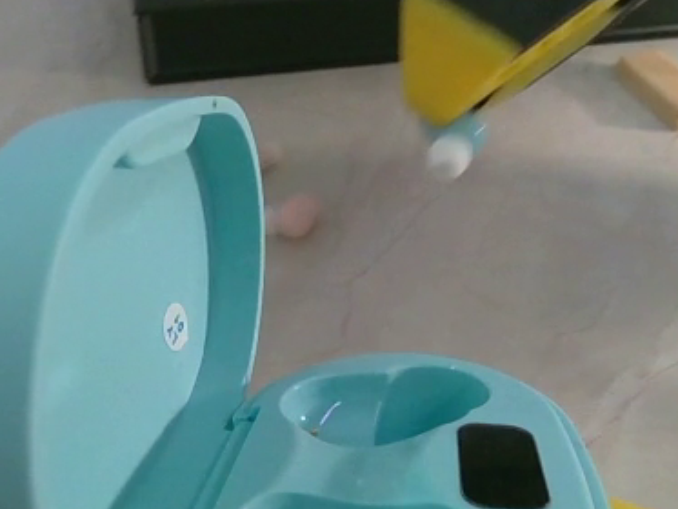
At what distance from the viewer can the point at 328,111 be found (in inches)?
14.96

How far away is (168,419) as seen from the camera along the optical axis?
86mm

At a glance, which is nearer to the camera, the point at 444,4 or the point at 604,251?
the point at 444,4

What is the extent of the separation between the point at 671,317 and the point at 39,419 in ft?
0.935

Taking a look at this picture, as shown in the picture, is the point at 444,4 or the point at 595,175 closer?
the point at 444,4

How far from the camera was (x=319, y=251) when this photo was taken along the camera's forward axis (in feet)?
1.004

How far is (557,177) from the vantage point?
34.8 cm

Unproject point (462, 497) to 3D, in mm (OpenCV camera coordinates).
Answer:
(11, 22, 64)

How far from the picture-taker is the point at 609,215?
32.9cm

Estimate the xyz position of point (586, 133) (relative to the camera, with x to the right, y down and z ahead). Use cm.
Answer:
(13.3, -6.5, 37.6)

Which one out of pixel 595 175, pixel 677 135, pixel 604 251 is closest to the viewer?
pixel 604 251

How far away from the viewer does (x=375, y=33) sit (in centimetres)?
40.5

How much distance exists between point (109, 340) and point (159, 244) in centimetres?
1.4

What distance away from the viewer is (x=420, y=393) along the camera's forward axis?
0.091 meters

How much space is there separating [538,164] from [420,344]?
0.134 metres

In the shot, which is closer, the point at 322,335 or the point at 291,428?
the point at 291,428

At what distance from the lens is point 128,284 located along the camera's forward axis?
7.5cm

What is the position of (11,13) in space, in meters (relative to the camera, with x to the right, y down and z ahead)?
(-0.193, -0.143, 0.438)

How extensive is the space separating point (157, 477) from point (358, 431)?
25 millimetres

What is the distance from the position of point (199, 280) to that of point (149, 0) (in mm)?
315

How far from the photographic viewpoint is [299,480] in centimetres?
6.9

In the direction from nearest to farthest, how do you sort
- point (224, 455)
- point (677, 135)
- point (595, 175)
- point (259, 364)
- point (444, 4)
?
1. point (224, 455)
2. point (444, 4)
3. point (259, 364)
4. point (595, 175)
5. point (677, 135)
